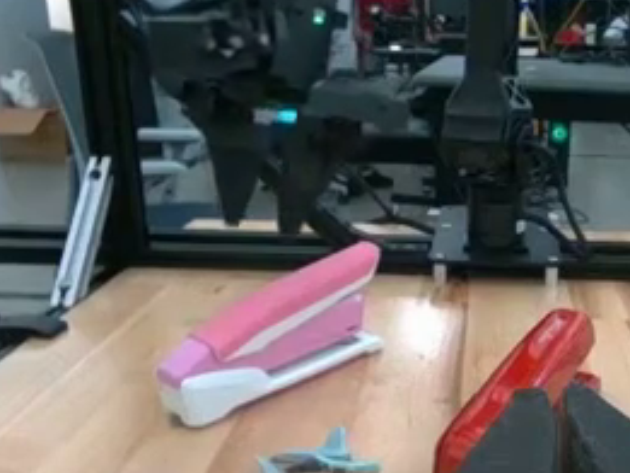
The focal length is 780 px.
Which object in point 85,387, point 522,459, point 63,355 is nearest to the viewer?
point 522,459

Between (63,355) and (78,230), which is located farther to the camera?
(78,230)

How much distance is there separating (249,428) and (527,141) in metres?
0.380

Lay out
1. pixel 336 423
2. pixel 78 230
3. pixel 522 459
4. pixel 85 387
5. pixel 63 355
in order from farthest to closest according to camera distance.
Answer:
pixel 78 230 → pixel 63 355 → pixel 85 387 → pixel 336 423 → pixel 522 459

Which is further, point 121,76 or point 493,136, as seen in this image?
point 121,76

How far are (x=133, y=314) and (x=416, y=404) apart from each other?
28.8cm

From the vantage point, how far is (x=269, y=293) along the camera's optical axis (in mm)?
536

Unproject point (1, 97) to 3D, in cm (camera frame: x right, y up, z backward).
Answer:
(-208.5, 93.5, -600.6)

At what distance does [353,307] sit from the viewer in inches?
22.47

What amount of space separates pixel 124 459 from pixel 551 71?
3.668 ft

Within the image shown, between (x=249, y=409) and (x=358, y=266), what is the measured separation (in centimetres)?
12.4

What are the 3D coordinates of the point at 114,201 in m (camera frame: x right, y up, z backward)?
(-0.182, 0.031, -0.801)

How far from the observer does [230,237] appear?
0.853 m

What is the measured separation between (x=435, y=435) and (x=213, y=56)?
0.256 meters

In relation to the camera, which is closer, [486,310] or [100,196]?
[486,310]

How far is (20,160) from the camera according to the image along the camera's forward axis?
5978 mm

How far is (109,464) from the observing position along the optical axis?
1.535 ft

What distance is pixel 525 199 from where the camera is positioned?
2.553 ft

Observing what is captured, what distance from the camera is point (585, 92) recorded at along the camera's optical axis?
117.2 centimetres

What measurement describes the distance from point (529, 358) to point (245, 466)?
0.172 metres

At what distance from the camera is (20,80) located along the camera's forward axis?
6.081 meters

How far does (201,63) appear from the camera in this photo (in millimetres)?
479

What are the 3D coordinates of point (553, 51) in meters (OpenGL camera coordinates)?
(0.509, 0.397, -1.638)
